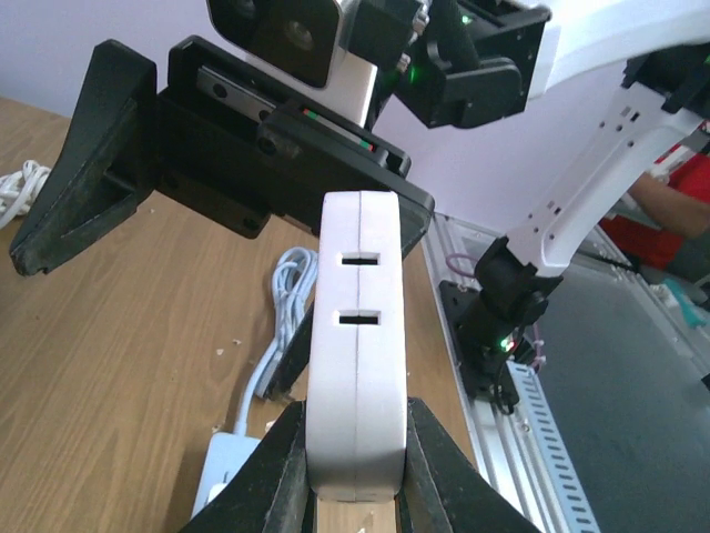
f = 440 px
1. Which is closer to where the photo was taken from, the block at (355, 355) or the spot at pixel (208, 204)?
the block at (355, 355)
2. I'd like the distance from the camera to the spot at pixel (212, 108). (in m)
approx. 0.171 m
3. Which is at a greater distance from the camera, the spot at pixel (189, 366) or the spot at pixel (699, 257)?
the spot at pixel (699, 257)
4. Determine the distance from the spot at pixel (699, 257) to the block at (355, 355). (in m)
approx. 1.526 m
5. Which has the larger distance to the camera, the spot at pixel (246, 451) or the spot at pixel (252, 359)?
the spot at pixel (252, 359)
6. Depth to the spot at pixel (149, 501), please. (in m)
approx. 0.308 m
